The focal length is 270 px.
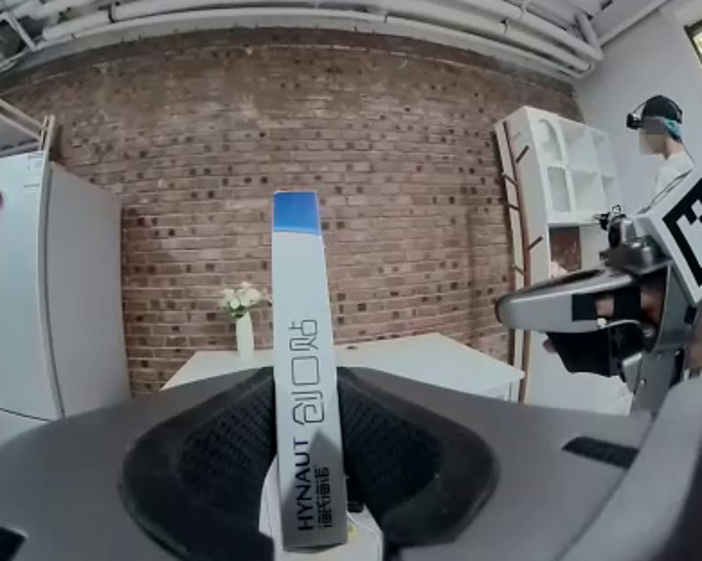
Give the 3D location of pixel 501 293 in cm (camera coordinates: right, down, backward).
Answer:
(91.8, 10.0, -161.2)

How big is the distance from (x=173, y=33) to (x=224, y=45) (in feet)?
1.163

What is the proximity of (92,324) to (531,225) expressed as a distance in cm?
209.7

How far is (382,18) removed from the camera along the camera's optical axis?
1145 mm

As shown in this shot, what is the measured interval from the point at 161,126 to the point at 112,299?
89.1cm

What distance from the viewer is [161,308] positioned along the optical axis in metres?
1.104

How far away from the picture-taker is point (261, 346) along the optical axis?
1.248 meters

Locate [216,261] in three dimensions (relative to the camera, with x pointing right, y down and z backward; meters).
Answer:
(-0.620, -0.076, -1.161)

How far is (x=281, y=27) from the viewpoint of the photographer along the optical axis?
113.4 cm

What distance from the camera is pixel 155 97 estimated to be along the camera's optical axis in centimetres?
98.9

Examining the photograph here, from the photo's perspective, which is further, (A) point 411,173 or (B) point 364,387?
(A) point 411,173

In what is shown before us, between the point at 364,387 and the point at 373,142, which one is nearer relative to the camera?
the point at 364,387

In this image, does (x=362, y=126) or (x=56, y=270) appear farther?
(x=362, y=126)

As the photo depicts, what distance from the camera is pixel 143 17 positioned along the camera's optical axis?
0.739 m

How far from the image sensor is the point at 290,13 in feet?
3.294

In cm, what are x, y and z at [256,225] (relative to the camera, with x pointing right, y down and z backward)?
(-44.1, -25.3, -119.8)

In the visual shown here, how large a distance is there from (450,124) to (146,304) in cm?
195.7

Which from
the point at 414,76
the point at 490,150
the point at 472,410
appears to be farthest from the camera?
the point at 490,150

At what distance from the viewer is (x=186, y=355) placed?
115.3cm

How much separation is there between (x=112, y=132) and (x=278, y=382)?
5.457 ft

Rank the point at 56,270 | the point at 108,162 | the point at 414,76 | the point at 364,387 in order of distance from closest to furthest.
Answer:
the point at 364,387 < the point at 56,270 < the point at 108,162 < the point at 414,76

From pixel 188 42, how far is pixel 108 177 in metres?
0.910

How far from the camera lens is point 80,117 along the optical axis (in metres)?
0.867
